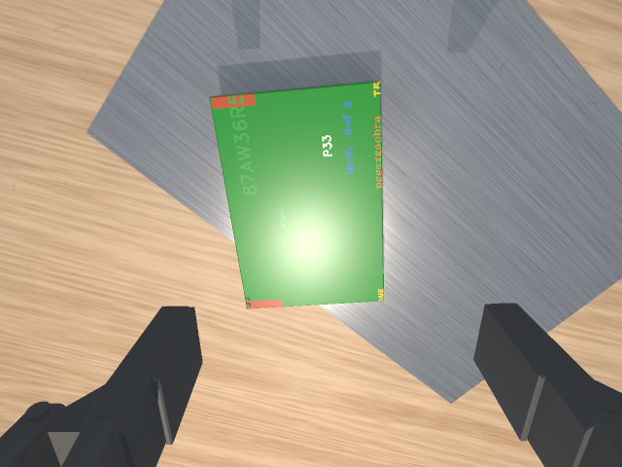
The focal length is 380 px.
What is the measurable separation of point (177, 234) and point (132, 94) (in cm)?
11.5

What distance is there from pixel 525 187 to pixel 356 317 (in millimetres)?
179

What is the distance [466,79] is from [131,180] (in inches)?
10.60

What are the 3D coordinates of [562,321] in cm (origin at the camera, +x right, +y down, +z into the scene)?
(23.0, 8.1, 34.5)

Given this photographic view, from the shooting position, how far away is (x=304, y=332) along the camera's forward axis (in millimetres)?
361

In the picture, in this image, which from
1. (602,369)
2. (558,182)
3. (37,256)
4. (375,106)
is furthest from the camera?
(602,369)

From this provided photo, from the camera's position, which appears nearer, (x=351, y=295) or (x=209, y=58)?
(x=209, y=58)

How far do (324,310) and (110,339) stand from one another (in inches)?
8.38

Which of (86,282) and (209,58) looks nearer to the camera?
(209,58)

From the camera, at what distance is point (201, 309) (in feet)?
1.16

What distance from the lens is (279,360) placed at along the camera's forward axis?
37.5 centimetres

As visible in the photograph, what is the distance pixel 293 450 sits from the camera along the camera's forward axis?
423 millimetres

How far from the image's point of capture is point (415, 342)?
359 millimetres

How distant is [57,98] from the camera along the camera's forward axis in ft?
0.94

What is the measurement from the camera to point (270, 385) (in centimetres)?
38.7

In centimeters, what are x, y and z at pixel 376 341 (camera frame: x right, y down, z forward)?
(6.3, 10.2, 35.9)

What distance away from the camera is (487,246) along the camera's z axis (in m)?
0.32
